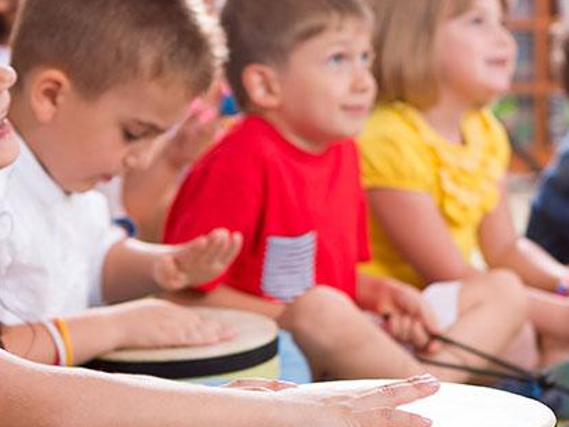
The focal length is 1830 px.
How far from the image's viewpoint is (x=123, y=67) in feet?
6.75

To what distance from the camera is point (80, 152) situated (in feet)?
6.79

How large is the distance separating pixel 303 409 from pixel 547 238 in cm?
195

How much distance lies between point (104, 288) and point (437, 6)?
0.89 m

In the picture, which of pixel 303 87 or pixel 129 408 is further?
pixel 303 87

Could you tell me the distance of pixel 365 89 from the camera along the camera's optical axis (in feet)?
8.16

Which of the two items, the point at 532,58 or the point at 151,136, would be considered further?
the point at 532,58

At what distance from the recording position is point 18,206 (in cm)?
204

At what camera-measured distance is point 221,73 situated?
2739mm

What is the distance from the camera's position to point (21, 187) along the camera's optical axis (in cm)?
205

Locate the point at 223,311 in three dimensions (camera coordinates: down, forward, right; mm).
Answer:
(114, 2121, -71)

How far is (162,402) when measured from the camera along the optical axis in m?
1.27

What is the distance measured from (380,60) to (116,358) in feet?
3.85

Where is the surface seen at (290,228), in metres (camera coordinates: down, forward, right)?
(0.02, 2.43, 0.01)

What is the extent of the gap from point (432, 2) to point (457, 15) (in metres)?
0.05

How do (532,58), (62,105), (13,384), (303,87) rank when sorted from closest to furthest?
1. (13,384)
2. (62,105)
3. (303,87)
4. (532,58)

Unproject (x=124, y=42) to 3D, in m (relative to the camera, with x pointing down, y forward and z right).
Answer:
(-0.19, 2.06, -0.18)

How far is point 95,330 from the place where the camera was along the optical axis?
6.18ft

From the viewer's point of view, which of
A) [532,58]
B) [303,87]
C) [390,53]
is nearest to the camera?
[303,87]

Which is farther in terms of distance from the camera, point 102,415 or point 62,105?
point 62,105

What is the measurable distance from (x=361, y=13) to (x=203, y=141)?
368 millimetres

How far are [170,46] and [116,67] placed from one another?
0.22 feet

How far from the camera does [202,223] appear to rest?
2439 millimetres
